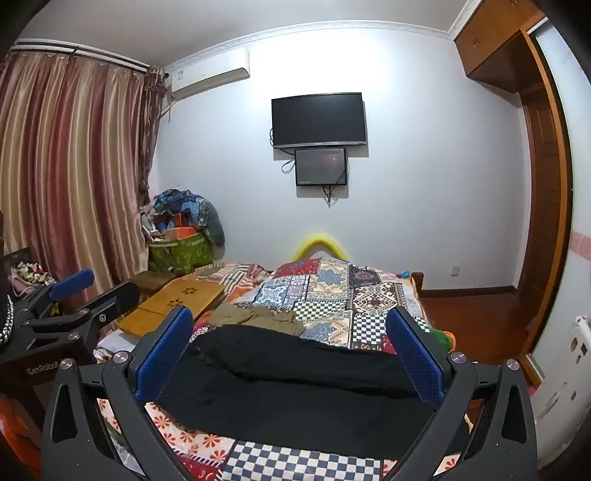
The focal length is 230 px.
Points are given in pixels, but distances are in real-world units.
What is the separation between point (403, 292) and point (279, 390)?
0.62m

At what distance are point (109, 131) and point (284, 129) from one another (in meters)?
1.56

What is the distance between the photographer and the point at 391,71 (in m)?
1.32

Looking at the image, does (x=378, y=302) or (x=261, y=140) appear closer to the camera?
(x=378, y=302)

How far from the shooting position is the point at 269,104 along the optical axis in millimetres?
1654

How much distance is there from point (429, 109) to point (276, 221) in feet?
5.35

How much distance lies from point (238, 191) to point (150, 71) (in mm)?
1767

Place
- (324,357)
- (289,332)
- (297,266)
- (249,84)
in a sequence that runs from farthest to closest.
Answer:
(249,84) > (297,266) > (289,332) > (324,357)

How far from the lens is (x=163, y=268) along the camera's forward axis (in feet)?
5.72

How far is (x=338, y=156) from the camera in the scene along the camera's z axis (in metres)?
1.57

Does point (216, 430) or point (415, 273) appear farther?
point (415, 273)

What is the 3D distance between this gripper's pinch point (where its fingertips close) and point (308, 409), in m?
0.35

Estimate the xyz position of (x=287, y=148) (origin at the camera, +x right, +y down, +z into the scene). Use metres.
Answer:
(0.000, -0.778, 1.713)

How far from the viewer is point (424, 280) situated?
171.5 cm

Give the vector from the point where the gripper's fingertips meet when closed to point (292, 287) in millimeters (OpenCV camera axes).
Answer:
(19, 138, 829)

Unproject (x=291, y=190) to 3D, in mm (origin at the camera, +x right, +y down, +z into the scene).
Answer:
(35, -444, 1805)

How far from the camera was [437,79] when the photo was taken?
4.004ft

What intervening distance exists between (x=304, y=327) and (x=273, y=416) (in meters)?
0.39

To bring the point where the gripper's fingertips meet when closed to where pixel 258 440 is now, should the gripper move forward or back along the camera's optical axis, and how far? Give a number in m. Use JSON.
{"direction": "forward", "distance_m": 0.153}

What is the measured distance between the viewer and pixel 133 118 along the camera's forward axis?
1.59 metres

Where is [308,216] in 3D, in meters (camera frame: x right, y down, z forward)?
(0.169, -0.239, 1.827)

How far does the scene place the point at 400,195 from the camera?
1600 millimetres

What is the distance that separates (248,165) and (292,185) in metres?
0.42

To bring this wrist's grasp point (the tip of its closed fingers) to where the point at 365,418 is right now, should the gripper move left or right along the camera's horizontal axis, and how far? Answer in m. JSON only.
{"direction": "right", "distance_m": 0.144}

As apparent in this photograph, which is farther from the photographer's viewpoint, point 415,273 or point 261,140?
point 261,140

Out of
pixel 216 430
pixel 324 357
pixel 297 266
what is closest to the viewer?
pixel 216 430

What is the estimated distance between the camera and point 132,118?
1574 millimetres
